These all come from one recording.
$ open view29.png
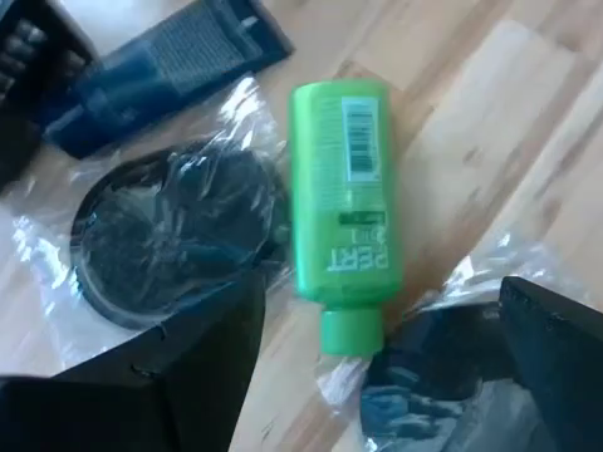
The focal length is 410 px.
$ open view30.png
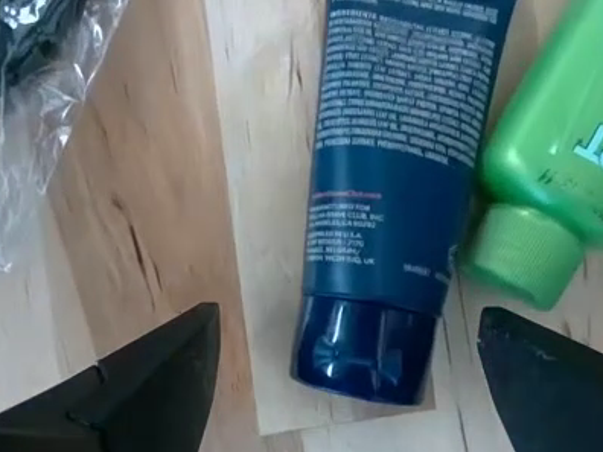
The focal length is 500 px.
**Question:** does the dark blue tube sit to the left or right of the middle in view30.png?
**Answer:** right

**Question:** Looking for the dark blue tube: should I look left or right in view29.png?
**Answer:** left

